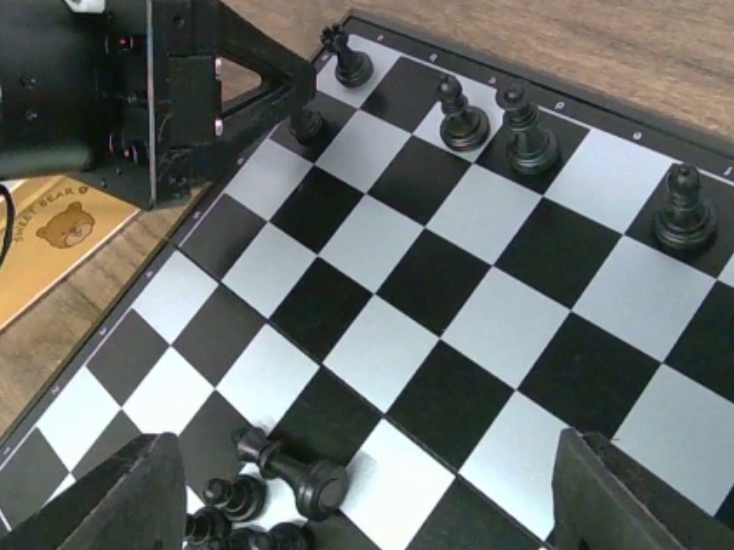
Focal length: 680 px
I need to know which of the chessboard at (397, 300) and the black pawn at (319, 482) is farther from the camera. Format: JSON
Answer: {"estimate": "chessboard"}
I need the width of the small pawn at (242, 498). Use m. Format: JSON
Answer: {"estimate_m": 0.014}
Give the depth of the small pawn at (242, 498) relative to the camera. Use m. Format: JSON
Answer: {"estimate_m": 0.228}
